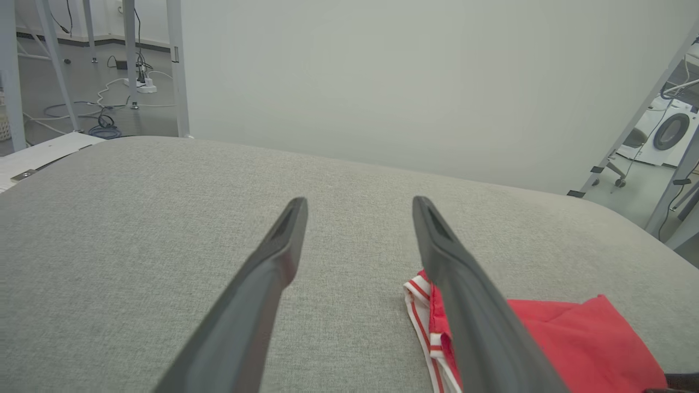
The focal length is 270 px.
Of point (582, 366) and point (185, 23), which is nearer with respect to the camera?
point (582, 366)

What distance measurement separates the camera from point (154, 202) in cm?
29.2

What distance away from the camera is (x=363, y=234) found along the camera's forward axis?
0.310 metres

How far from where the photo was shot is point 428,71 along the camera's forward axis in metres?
0.634

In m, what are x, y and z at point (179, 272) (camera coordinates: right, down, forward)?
(-0.147, 0.075, 0.226)

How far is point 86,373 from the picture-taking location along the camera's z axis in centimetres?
15.6

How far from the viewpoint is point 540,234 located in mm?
392

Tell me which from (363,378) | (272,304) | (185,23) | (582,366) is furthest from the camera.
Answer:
(185,23)

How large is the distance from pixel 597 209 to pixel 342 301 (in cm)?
64.2

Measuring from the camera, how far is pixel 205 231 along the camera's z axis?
26.9 centimetres

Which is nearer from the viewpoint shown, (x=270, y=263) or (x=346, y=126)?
(x=270, y=263)

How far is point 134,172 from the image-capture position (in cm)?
33.6

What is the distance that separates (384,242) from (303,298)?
0.115 meters

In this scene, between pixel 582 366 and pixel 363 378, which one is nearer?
pixel 363 378

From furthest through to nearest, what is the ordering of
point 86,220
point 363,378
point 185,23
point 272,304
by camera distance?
point 185,23, point 86,220, point 363,378, point 272,304

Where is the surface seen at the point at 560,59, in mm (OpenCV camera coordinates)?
(509, -306, 626)

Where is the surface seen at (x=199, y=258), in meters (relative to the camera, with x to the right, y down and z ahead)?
(-0.138, 0.067, 0.240)

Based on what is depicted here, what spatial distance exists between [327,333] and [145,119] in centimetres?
158.2

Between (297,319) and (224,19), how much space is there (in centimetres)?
63.1

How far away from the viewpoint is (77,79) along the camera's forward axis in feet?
5.280

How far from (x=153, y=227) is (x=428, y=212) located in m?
0.281

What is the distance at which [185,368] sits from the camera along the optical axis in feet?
0.166

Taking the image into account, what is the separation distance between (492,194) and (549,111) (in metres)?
0.397
